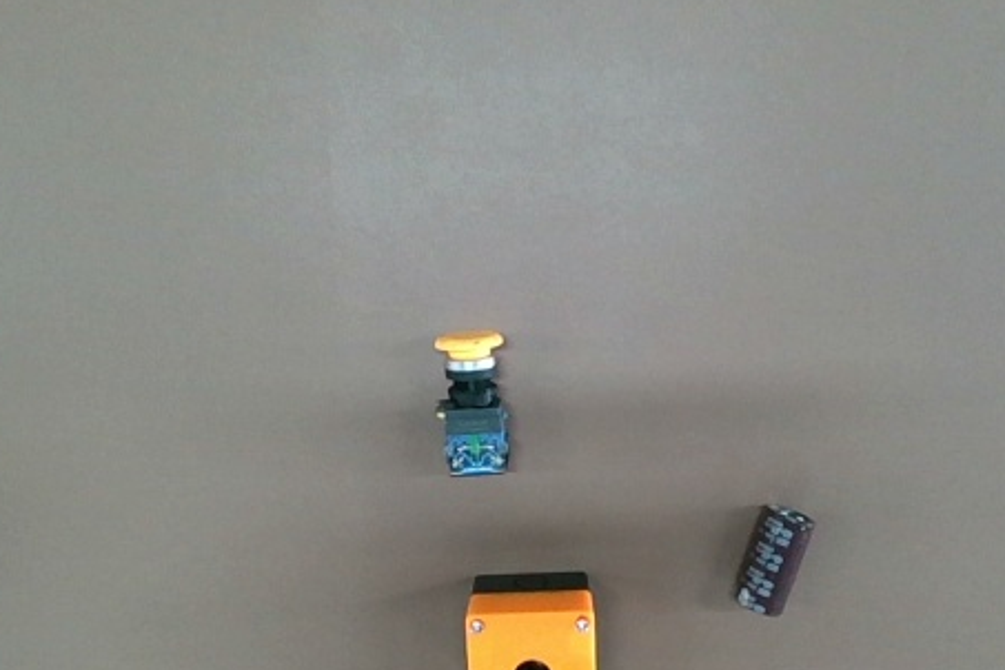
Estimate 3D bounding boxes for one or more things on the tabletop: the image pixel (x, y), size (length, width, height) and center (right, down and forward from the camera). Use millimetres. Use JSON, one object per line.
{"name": "black cylindrical capacitor", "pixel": [770, 564], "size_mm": [63, 27, 29], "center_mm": [161, 132, 498]}

